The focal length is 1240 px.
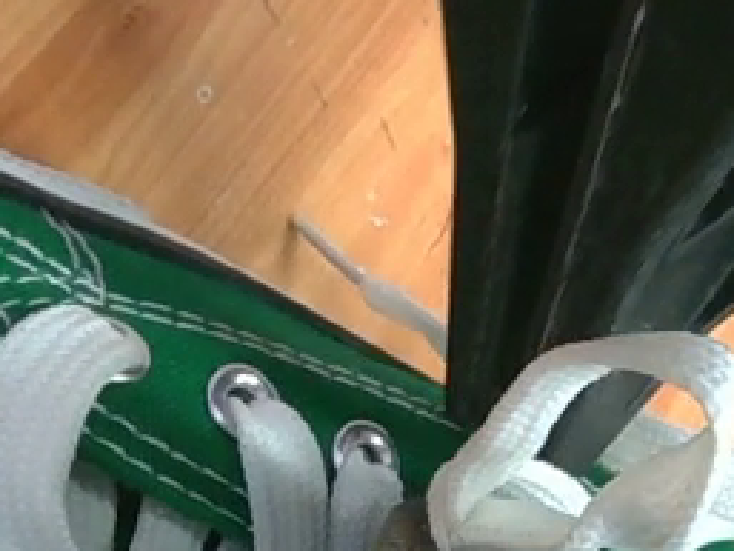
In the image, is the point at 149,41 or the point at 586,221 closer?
the point at 586,221

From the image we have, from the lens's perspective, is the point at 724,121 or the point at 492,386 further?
the point at 492,386

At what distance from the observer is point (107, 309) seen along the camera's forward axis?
0.14 meters

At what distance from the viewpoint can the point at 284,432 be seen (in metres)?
0.14

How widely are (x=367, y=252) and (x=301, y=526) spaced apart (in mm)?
86

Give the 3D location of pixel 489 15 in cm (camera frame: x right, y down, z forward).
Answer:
(1.2, -2.5, 12.0)

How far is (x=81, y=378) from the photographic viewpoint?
127 millimetres

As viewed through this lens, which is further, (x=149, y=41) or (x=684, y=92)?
(x=149, y=41)

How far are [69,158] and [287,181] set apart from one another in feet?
0.13

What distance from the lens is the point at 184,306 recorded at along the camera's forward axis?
0.15 metres

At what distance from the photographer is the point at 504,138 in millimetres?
125

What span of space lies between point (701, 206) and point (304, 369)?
5.8 centimetres

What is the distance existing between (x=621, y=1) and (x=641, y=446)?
0.05m

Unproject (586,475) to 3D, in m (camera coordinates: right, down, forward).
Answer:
(0.025, 0.023, 0.139)

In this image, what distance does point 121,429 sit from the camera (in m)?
0.13

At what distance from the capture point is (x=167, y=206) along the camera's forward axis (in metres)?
0.19

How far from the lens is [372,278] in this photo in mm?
220

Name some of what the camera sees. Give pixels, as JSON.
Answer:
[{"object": "white laces", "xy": [549, 512]}]
